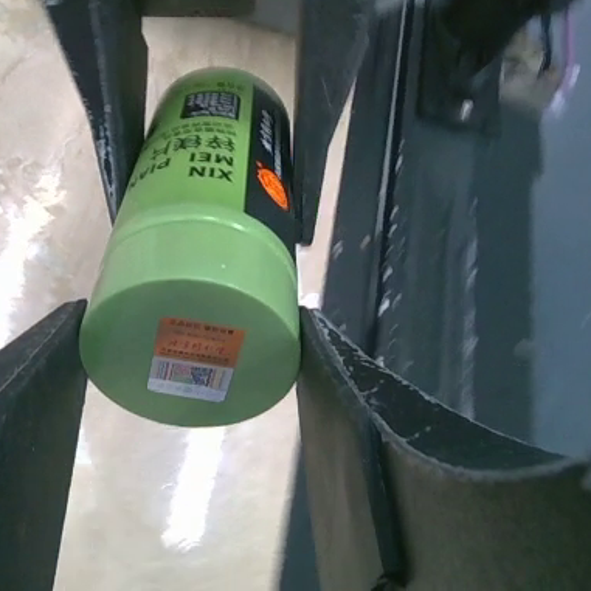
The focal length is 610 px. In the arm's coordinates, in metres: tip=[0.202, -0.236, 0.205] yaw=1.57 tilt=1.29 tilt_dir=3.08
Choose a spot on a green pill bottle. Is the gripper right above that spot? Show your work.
Green pill bottle: at (190, 328)
Spot straight below the gripper: (192, 323)
Error right in the image ≈ -0.004 m
Error up in the image ≈ -0.008 m
Image right, in the arm's axes = (cos(yaw), sin(yaw)) = (cos(1.57), sin(1.57)) = (0.001, 1.000)
Image up, in the arm's axes = (-sin(yaw), cos(yaw)) = (-1.000, 0.001)
Move = error right · image right + error up · image up = -0.004 · (0.001, 1.000) + (-0.008) · (-1.000, 0.001) = (0.008, -0.004) m
New position = tip + move = (0.202, -0.236) + (0.008, -0.004) = (0.210, -0.240) m
Distance to move = √(0.008² + (-0.004)²) = 0.009 m
Lined up (within 0.02 m)? 0.009 < 0.02, so yes
